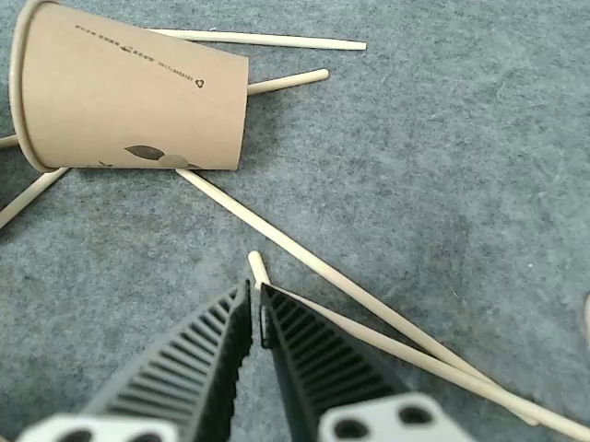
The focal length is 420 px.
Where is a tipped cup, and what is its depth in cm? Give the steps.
Pixel: (129, 98)
Edges: (129, 25), (129, 168)
Size in the image = 168 - 25 = 143 px
True size ~ 5.0 cm
Depth = focal length * true size / size in the image = 420 * 5.0 / 143 = 14.7 cm
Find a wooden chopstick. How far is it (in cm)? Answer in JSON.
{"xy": [258, 269], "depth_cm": 16.5}
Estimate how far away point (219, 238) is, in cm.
17.0
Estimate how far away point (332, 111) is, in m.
0.192
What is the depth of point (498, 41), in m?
0.209
